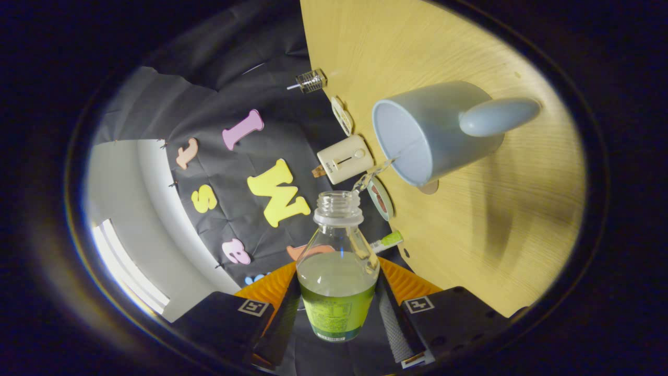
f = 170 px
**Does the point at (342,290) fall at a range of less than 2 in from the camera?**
No.

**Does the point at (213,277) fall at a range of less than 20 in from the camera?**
No.

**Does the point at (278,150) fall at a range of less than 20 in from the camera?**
No.

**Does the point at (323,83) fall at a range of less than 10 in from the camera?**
No.

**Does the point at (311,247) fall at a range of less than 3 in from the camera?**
No.

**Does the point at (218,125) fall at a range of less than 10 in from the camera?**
No.

